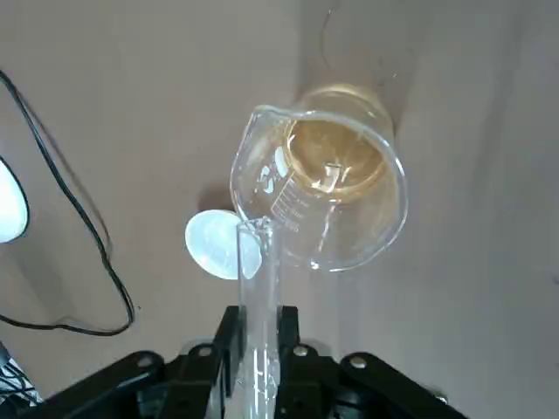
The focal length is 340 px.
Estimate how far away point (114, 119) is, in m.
0.269
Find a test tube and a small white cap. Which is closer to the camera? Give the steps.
Test tube: at (258, 236), depth ≈ 13.8 cm
Small white cap: at (210, 231), depth ≈ 27.4 cm
Depths: 13.8 < 27.4
Closer: test tube
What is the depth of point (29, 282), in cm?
42.3
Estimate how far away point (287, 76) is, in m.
0.218
